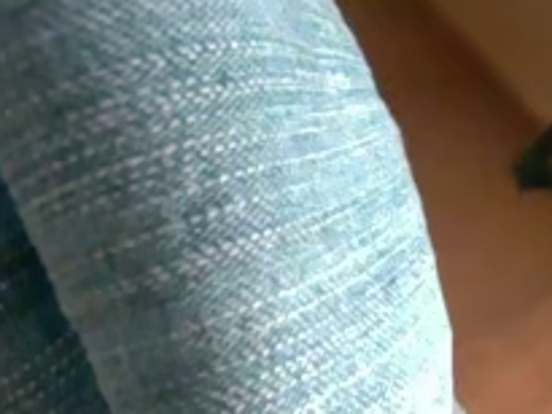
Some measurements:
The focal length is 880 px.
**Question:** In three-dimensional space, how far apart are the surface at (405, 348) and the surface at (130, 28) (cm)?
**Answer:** 3 cm

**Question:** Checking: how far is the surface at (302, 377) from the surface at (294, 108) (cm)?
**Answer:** 2 cm

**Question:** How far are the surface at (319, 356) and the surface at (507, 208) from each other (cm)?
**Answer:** 78 cm

